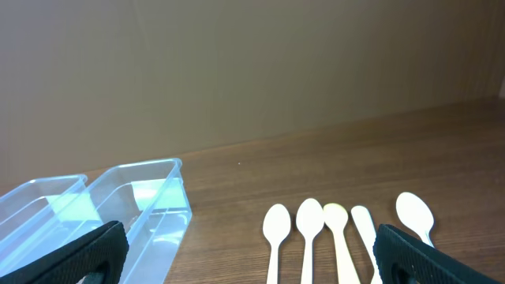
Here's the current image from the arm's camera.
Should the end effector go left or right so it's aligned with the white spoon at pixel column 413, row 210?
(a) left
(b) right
(b) right
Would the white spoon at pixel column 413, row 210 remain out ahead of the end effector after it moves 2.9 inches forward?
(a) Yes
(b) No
(a) Yes
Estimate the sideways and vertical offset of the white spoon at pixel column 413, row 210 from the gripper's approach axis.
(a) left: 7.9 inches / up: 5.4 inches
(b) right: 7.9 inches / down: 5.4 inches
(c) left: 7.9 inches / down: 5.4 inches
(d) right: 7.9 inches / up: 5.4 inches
(b) right: 7.9 inches / down: 5.4 inches
